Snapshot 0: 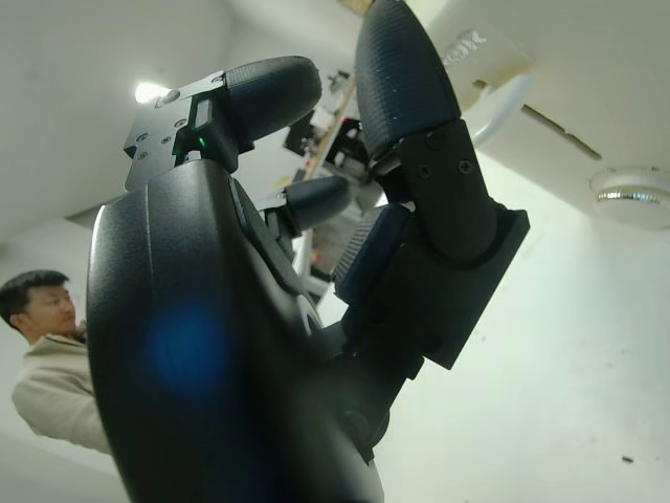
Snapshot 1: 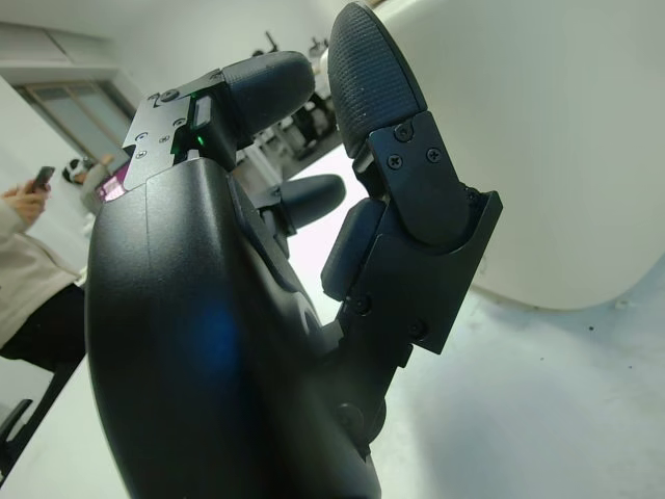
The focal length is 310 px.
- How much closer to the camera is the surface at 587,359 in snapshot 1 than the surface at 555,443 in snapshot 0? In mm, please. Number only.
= 85
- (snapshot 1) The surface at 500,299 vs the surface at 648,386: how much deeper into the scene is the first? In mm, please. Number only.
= 49
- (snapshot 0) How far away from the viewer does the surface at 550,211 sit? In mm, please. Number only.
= 245
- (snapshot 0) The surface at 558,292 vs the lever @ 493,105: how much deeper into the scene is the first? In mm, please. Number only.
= 95
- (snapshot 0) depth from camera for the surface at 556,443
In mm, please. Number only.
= 180
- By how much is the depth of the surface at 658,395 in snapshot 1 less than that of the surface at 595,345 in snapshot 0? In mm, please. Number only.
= 104
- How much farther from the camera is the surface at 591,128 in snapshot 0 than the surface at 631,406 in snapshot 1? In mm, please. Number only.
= 47
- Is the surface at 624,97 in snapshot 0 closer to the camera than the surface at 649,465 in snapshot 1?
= no
